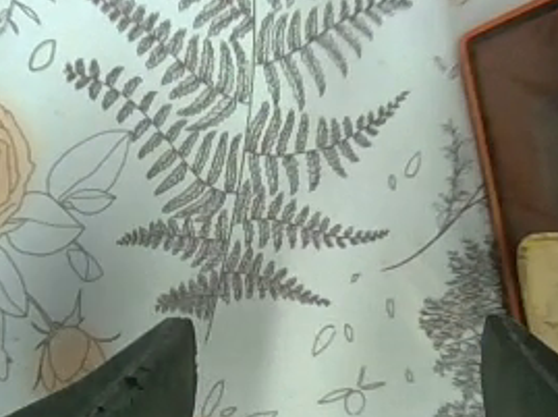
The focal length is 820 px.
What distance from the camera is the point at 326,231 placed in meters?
0.233

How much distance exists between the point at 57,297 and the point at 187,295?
33 millimetres

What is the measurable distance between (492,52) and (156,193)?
10.6 centimetres

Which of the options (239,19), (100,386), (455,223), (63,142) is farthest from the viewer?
(455,223)

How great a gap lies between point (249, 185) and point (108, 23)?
0.056m

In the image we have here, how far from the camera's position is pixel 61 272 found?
0.674 feet

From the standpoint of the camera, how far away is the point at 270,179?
0.228 meters

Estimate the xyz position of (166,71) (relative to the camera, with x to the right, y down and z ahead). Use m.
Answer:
(-0.029, -0.036, 0.220)

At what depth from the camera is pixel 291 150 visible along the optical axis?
231mm

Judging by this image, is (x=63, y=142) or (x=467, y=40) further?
(x=467, y=40)

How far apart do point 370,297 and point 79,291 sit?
0.082 m

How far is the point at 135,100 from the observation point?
21.6 centimetres

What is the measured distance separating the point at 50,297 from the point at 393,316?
0.317 ft

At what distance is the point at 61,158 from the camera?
20.8 centimetres

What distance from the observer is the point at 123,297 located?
0.210 metres

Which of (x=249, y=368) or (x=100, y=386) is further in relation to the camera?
(x=249, y=368)

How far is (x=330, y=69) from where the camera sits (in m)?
0.238

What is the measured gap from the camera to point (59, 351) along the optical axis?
204 millimetres

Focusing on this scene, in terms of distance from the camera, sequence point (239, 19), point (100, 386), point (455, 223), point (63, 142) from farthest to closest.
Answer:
point (455, 223) > point (239, 19) > point (63, 142) > point (100, 386)

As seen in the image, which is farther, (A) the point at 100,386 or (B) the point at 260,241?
(B) the point at 260,241

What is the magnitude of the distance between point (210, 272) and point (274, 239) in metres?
0.020

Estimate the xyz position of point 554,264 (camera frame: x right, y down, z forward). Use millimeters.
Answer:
(73, 15, 210)

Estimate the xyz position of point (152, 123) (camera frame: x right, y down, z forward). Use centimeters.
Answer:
(-3.3, -2.2, 21.7)
